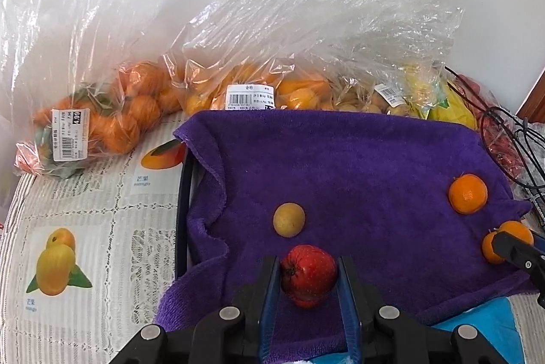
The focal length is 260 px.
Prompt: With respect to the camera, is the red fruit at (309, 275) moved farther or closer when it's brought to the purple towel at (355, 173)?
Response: farther

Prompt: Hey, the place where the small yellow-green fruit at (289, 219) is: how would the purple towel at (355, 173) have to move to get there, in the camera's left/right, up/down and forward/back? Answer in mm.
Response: left by 60 millimetres, down by 39 millimetres, back by 64 millimetres

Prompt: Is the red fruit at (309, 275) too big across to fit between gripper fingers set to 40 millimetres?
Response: no

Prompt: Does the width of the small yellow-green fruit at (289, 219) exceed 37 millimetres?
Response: no

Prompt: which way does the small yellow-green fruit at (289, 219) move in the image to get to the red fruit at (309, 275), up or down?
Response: down

